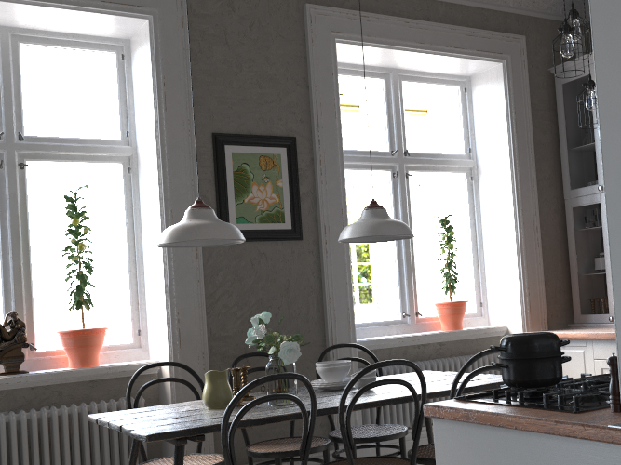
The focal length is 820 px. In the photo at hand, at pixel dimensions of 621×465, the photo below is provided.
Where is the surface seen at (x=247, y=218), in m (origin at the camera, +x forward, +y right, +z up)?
(4.77, -0.36, 0.08)

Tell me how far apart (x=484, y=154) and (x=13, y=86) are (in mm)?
3160

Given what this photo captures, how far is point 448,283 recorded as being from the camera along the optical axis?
5.73 meters

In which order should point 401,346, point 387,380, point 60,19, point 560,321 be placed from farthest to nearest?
point 560,321, point 401,346, point 60,19, point 387,380

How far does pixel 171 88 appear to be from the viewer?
463cm

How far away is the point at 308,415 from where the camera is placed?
11.0 feet

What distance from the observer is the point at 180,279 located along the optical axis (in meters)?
4.53

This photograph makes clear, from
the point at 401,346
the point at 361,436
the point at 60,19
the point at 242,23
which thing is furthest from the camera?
the point at 401,346

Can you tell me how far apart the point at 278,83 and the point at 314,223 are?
2.81 ft

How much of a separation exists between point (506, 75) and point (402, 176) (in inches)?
40.5

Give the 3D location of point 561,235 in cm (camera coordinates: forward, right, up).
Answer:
(589, 183, -2)

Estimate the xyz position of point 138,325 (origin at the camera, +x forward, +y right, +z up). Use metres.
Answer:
(4.83, -0.98, -0.54)

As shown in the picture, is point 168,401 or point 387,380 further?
point 168,401

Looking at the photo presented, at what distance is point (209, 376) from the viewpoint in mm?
3675

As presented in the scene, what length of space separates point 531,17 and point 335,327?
2797 mm

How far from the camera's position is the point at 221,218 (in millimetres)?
4692

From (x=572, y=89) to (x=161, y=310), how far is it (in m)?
3.28

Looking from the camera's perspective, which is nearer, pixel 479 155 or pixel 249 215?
pixel 249 215

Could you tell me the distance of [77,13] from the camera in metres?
4.51

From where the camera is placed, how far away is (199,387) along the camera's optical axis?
4.51m

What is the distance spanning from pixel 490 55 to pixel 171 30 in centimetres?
227

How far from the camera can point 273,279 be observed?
4812 millimetres
